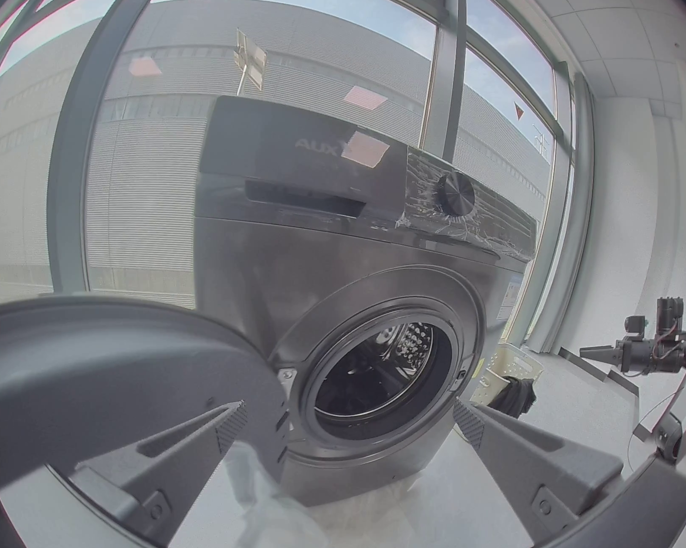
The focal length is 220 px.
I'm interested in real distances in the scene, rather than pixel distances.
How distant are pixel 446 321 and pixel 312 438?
1.042ft

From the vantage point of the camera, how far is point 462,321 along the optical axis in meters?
0.37

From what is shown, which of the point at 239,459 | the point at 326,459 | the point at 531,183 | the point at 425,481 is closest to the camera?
the point at 239,459

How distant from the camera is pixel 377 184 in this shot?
23.0cm

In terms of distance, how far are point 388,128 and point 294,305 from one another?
947 mm

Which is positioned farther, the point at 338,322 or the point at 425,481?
the point at 425,481

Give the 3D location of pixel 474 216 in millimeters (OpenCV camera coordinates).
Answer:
(195, -89, 295)

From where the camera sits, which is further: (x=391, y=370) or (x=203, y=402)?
(x=391, y=370)

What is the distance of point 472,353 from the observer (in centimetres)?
41.8

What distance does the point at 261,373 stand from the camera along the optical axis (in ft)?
0.54

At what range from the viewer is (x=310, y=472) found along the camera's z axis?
1.144ft

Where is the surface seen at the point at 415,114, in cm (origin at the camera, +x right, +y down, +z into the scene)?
(33.6, -76.1, 88.6)

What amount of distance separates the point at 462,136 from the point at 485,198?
3.083ft

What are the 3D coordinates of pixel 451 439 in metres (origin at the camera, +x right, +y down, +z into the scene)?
(0.458, 0.689, 0.710)

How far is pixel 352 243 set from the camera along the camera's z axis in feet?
0.81

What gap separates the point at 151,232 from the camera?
0.65 meters

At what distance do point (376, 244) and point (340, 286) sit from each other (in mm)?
67

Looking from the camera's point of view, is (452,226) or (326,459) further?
(326,459)

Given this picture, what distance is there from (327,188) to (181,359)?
0.19 m

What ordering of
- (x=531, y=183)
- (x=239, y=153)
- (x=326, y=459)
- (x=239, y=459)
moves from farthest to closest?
(x=531, y=183), (x=326, y=459), (x=239, y=153), (x=239, y=459)

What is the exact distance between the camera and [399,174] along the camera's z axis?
239 millimetres

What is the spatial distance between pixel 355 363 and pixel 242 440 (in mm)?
599

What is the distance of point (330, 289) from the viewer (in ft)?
0.84
